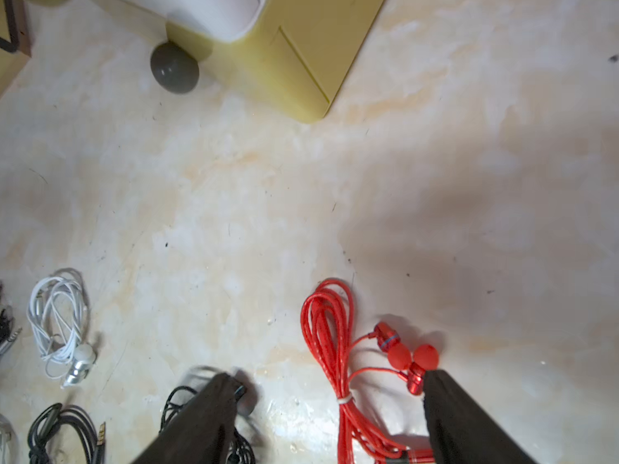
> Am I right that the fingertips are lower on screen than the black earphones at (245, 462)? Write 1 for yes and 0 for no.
0.
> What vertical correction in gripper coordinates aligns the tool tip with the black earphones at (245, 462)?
Down: 103 mm.
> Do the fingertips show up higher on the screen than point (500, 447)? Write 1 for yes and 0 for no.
1.
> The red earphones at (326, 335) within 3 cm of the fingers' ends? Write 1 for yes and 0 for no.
0
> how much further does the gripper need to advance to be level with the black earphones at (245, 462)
31 mm.
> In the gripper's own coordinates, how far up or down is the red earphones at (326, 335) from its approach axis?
Down: 34 mm.
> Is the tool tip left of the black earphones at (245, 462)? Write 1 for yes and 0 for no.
0
